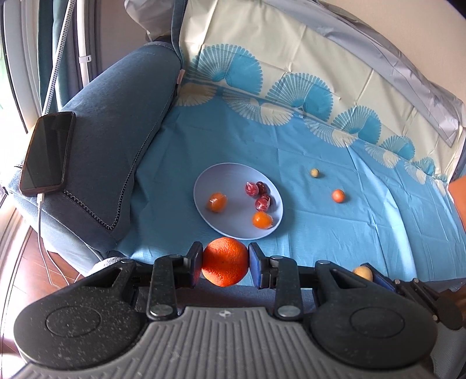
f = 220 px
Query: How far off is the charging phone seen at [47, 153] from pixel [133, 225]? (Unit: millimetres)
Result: 199 millimetres
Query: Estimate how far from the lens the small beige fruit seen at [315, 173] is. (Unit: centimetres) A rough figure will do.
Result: 58 centimetres
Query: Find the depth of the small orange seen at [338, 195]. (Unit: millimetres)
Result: 542 millimetres
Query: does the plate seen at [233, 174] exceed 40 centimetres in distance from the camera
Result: yes
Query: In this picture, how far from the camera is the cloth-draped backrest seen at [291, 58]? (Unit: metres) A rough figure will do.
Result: 0.62 metres
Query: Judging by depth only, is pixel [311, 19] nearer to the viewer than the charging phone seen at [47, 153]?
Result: no
